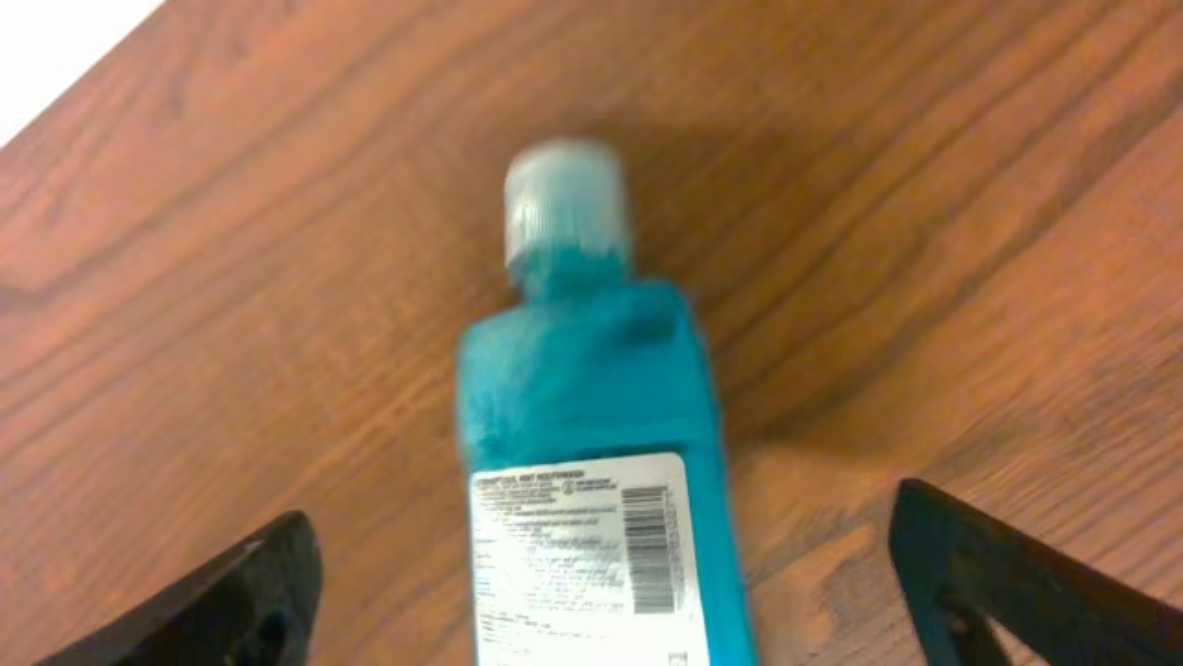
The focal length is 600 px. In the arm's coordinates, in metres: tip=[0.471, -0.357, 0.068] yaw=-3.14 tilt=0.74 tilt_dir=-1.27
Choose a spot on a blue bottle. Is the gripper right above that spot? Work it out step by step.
Blue bottle: at (605, 561)
Spot straight below the gripper: (630, 536)
Error right in the image ~ -0.006 m
Error up in the image ~ -0.006 m
Image right, in the arm's axes = (cos(yaw), sin(yaw)) = (cos(-3.14), sin(-3.14)) = (-1.000, -0.002)
Image up, in the arm's axes = (-sin(yaw), cos(yaw)) = (0.002, -1.000)
Move = error right * image right + error up * image up = -0.006 * (-1.000, -0.002) + (-0.006) * (0.002, -1.000) = (0.006, 0.006) m
Goal = tip + move = (0.471, -0.357) + (0.006, 0.006) = (0.477, -0.351) m
Length of the move = sqrt(0.006**2 + 0.006**2) = 0.008 m
Lined up (within 0.02 m)? 0.008 < 0.02, so yes
